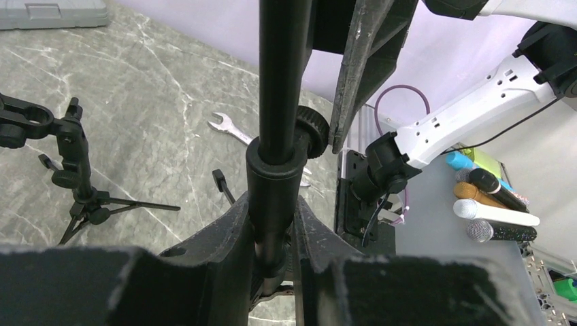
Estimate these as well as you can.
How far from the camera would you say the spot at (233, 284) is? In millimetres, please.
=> 92mm.
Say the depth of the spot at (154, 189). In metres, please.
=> 0.44m.
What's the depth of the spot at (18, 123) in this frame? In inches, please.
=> 8in.
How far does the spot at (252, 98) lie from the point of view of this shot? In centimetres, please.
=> 63cm.
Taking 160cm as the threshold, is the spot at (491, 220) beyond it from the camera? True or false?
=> False.
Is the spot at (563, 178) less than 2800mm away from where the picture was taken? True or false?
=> True.
